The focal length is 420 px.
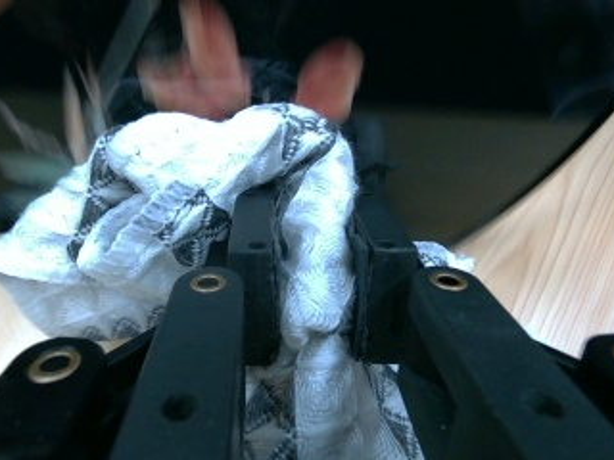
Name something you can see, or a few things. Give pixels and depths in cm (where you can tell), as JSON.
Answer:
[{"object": "dark plate", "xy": [490, 115]}, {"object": "cloth", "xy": [185, 183], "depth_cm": 8.8}]

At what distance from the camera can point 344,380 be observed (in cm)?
8.4

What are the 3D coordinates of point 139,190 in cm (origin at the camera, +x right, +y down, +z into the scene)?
(-3.8, -0.9, 9.1)

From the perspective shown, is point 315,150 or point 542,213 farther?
point 542,213

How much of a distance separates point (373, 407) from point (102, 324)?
6.6 cm

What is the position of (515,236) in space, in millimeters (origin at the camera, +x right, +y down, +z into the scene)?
(82, 3, 172)

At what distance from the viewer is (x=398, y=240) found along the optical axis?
0.083 meters

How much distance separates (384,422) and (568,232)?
0.130 meters

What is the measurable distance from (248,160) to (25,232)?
0.174 feet

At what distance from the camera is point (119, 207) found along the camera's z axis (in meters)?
0.091

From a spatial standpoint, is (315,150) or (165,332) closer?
(165,332)

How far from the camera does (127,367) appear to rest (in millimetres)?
65

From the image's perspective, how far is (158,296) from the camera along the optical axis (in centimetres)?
9.5

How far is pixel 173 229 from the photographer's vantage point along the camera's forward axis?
0.088m

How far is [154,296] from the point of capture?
9.5 centimetres

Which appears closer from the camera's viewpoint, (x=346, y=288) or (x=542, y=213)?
(x=346, y=288)

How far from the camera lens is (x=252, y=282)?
7.6cm

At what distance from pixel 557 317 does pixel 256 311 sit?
0.125 m
